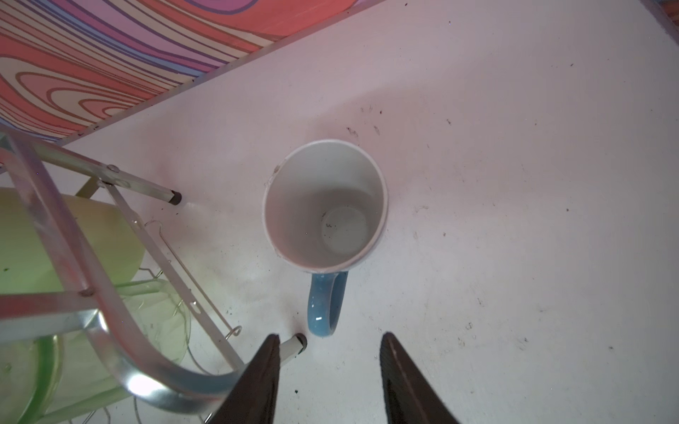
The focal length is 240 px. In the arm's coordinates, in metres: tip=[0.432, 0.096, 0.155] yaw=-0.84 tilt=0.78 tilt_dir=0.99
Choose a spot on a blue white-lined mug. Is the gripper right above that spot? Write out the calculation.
Blue white-lined mug: pixel (333, 165)
Going straight down, the gripper lands at: (359, 309)
Error right in the image ≈ -0.008 m
Error up in the image ≈ 0.105 m
Image right, in the arm's axes = (cos(yaw), sin(yaw)) = (cos(-0.84), sin(-0.84)) = (0.667, -0.745)
Image up, in the arm's axes = (-sin(yaw), cos(yaw)) = (0.745, 0.667)
Move = error right × image right + error up × image up = -0.008 × (0.667, -0.745) + 0.105 × (0.745, 0.667) = (0.073, 0.076) m
Goal = tip + move = (0.432, 0.096) + (0.073, 0.076) = (0.505, 0.172) m
Length of the move = √(0.073² + 0.076²) = 0.105 m
Lined up (within 0.02 m)? 0.105 ≥ 0.02, so no
